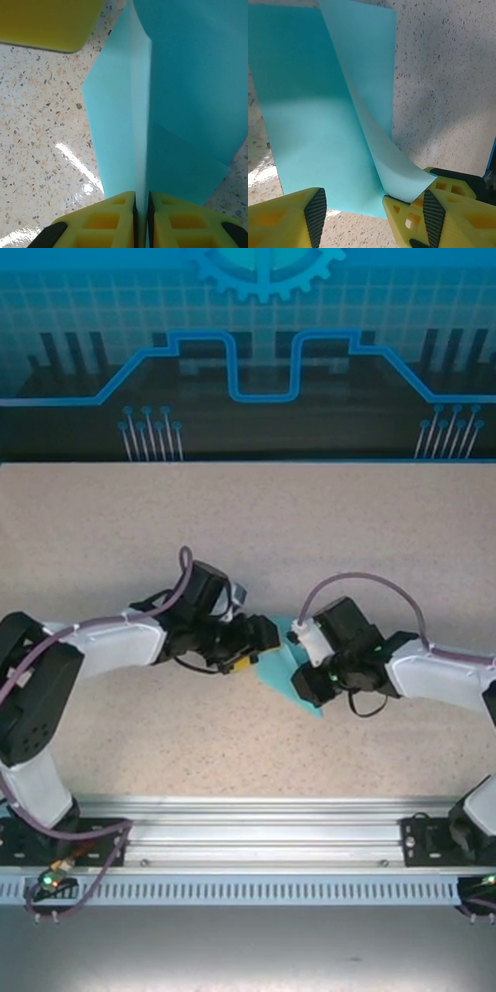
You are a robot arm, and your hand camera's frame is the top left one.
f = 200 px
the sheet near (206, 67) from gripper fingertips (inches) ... 2.9
